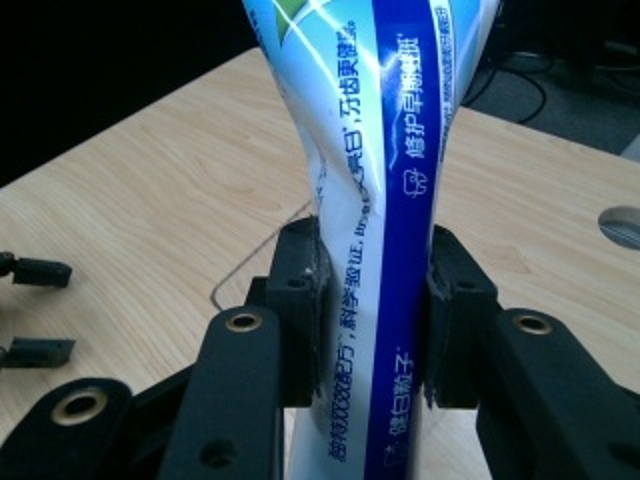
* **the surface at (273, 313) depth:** 75 mm
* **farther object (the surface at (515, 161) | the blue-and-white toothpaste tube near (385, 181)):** the surface at (515, 161)
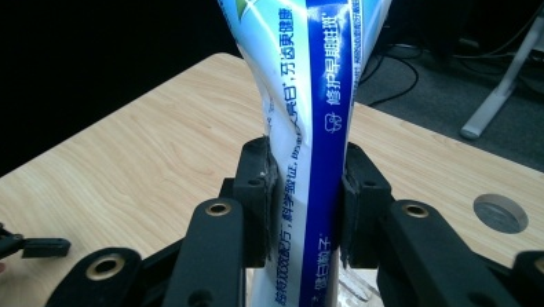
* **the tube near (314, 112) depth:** 77 mm
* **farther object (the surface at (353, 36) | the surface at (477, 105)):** the surface at (477, 105)
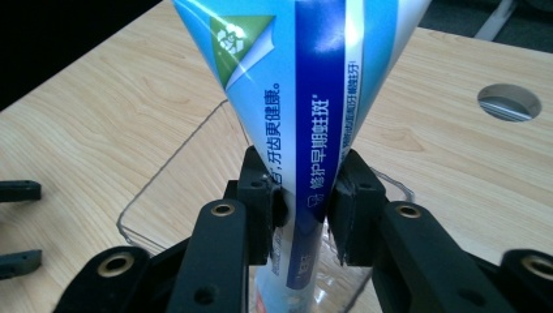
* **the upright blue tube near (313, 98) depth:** 63 mm
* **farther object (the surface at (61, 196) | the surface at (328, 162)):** the surface at (61, 196)
